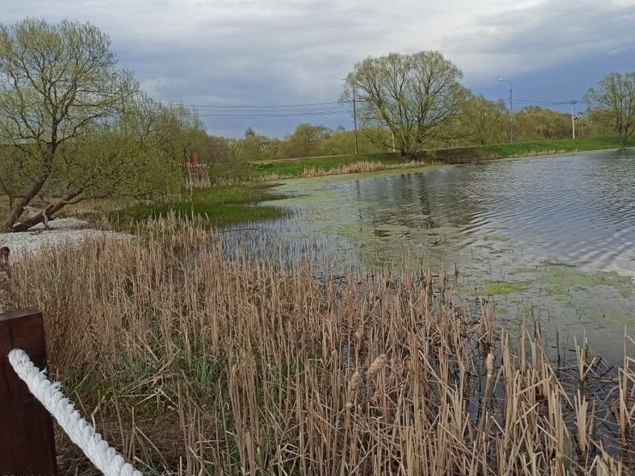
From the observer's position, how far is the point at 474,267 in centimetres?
997

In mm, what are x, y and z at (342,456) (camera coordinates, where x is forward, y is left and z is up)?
(3470, -152, -1325)

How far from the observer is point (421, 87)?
170 feet

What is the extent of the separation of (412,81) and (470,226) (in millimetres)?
40163

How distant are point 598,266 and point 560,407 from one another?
661cm

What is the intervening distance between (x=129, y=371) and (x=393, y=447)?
2.98m

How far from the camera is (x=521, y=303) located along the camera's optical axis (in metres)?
7.70

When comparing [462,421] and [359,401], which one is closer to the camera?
[462,421]

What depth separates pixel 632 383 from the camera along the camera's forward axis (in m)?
5.19

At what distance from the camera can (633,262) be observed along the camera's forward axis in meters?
9.50

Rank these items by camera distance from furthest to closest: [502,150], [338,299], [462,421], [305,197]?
[502,150], [305,197], [338,299], [462,421]

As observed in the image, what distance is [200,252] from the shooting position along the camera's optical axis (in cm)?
1233

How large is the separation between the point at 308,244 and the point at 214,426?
8.81 metres

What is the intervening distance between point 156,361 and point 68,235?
9.93m

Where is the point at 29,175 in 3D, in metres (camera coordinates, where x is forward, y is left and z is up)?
(17.44, 8.72, 1.89)

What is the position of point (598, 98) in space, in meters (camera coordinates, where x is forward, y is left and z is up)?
(63.27, -32.00, 15.85)

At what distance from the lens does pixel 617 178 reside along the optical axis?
969 inches

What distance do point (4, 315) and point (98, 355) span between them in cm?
443

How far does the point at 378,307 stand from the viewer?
282 inches

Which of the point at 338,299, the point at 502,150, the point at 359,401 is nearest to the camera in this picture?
the point at 359,401

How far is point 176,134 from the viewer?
33095 millimetres

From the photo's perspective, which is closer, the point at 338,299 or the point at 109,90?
the point at 338,299

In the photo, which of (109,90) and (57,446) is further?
(109,90)
